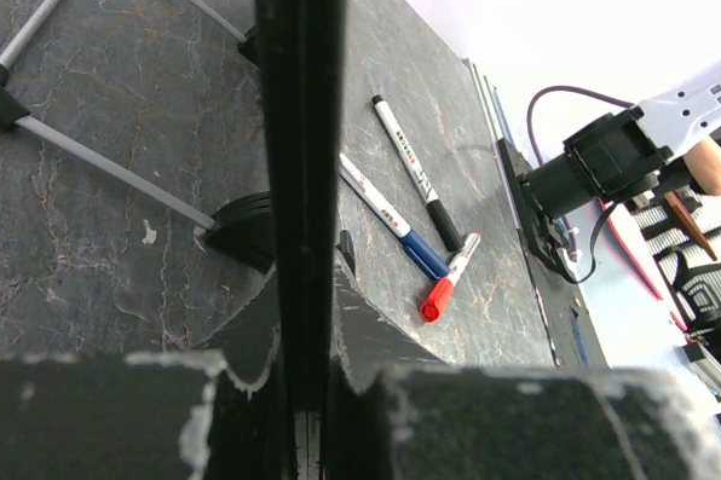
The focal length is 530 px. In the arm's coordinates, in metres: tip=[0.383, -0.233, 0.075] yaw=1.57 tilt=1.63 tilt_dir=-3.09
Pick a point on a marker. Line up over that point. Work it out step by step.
Marker: at (438, 214)
Going straight down, the gripper lands at: (185, 347)
Gap right in the picture ≈ 0.187 m
Gap up in the picture ≈ 0.174 m
Picture right, in the arm's axes = (cos(yaw), sin(yaw)) = (cos(1.57), sin(1.57)) = (0.001, 1.000)
Picture up, in the arm's axes = (-sin(yaw), cos(yaw)) = (-1.000, 0.001)
Move = gap right × picture right + gap up × picture up = 0.187 × (0.001, 1.000) + 0.174 × (-1.000, 0.001) = (-0.174, 0.187) m
Goal = tip + move = (0.383, -0.233) + (-0.174, 0.187) = (0.209, -0.046) m
Distance to move = √((-0.174)² + 0.187²) = 0.255 m
Lined up before moving (within 0.02 m)? 0.255 ≥ 0.02, so no
